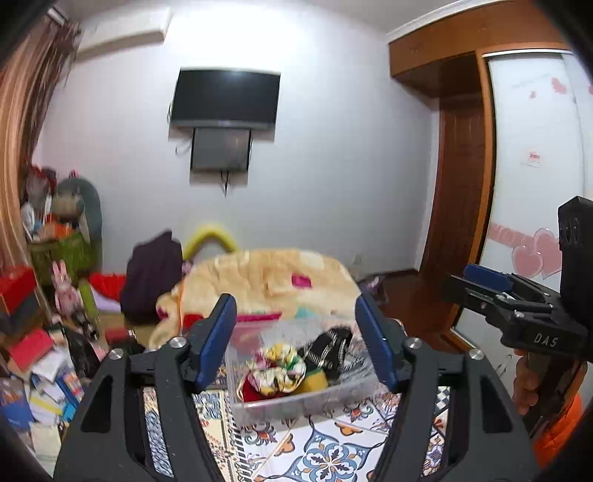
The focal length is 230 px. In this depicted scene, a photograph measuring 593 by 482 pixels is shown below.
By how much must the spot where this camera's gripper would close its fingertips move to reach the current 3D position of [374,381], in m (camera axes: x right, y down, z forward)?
(0.111, 0.170, 0.138)

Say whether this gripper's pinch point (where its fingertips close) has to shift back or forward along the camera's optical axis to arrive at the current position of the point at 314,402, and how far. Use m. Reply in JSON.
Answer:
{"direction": "forward", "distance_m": 0.116}

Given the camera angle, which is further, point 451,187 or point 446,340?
point 451,187

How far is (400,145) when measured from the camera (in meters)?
1.90

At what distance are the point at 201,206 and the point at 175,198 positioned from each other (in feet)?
0.67

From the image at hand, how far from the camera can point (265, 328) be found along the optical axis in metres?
0.37

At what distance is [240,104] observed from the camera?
1.32 m

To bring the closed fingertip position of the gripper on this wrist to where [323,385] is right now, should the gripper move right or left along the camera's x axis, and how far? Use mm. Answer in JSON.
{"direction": "right", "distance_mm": 35}

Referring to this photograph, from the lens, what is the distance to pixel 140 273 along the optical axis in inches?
29.63

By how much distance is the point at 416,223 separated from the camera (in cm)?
224.3

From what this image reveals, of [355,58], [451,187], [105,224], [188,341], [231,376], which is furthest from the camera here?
[451,187]

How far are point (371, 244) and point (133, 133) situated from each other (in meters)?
2.24

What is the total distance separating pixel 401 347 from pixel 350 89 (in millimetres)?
2033

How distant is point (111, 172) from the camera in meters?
1.19

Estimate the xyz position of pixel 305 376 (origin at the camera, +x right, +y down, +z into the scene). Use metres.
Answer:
(0.010, 0.174, 0.253)

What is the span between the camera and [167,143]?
129.5 centimetres

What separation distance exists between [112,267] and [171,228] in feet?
2.13

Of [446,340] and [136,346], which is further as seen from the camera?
[446,340]

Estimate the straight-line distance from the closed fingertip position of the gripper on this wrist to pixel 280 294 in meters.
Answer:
0.69

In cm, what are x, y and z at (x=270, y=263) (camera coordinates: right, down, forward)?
(-11.2, 10.0, 93.3)

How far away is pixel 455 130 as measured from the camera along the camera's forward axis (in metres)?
1.70

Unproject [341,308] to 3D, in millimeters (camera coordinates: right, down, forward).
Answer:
(160, 246, 780)

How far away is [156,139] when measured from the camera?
1256 millimetres

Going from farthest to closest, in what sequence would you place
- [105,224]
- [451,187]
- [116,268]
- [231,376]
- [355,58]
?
[451,187] > [355,58] > [116,268] > [105,224] > [231,376]

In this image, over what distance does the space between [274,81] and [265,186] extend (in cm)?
79.0

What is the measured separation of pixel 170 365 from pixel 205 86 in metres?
1.67

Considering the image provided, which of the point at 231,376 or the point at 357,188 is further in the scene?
the point at 357,188
